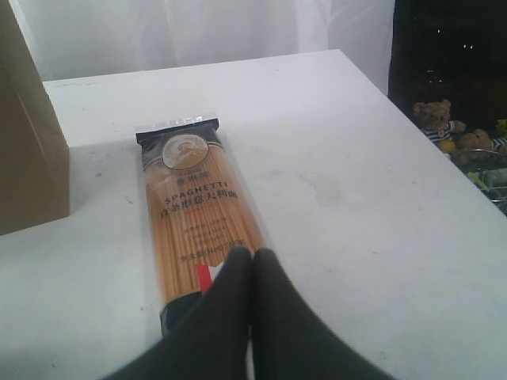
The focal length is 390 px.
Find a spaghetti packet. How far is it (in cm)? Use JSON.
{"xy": [201, 217], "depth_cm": 33.4}
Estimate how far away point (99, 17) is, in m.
0.711
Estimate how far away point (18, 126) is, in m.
0.328
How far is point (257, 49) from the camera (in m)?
0.789
